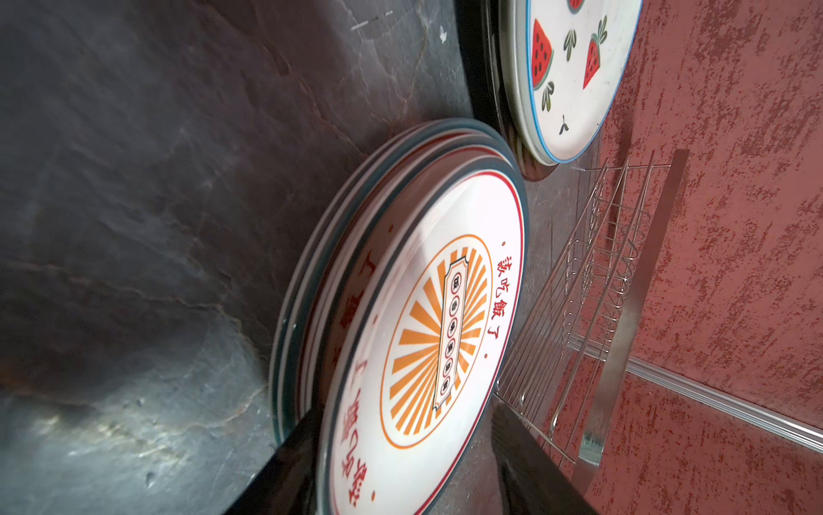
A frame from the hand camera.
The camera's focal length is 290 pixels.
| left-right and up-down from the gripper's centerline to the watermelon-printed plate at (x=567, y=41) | Right: 4.4 inches; up: 4.8 inches. |
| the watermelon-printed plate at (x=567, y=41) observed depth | 8.0 inches. |
